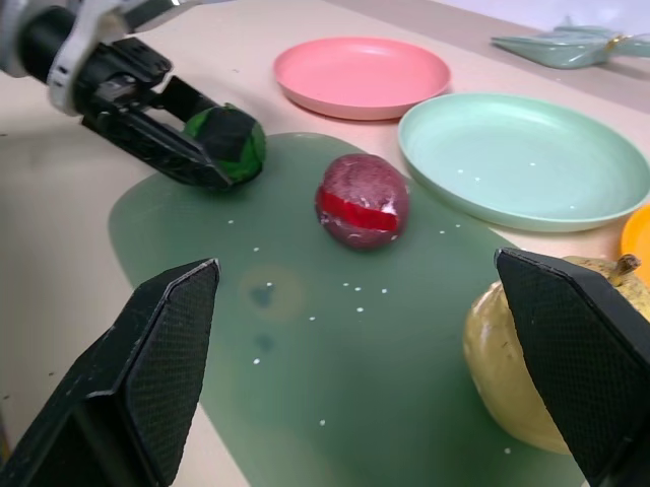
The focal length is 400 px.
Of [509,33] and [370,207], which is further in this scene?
[509,33]

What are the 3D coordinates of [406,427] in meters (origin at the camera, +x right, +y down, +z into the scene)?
(0.037, 0.082, 0.176)

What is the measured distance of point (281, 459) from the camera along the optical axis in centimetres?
16.7

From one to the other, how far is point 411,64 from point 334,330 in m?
0.373

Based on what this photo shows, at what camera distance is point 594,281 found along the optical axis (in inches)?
2.85

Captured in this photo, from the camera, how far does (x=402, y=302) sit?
228 mm

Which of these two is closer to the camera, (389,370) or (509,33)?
(389,370)

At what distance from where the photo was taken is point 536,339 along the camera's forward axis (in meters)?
0.084

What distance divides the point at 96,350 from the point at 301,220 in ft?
0.724

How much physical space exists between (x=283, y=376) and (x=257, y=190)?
0.153 metres

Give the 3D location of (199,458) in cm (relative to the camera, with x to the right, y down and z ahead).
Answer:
(-5.2, 9.1, 16.8)

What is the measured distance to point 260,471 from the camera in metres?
0.164

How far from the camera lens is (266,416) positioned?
180 mm

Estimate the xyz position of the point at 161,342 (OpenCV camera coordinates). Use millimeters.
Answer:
(-26, 17, 66)

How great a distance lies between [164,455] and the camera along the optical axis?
0.065m

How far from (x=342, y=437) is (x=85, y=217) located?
22.8 cm

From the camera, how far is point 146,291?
7.3cm

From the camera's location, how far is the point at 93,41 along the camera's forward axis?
0.752ft

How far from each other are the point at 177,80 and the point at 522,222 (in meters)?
0.281

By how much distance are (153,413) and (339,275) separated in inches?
7.24

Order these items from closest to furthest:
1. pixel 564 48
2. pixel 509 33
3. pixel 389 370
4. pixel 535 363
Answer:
pixel 535 363 → pixel 389 370 → pixel 564 48 → pixel 509 33

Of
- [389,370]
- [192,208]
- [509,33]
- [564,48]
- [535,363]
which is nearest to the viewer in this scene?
[535,363]

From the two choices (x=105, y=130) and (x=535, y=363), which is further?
(x=105, y=130)
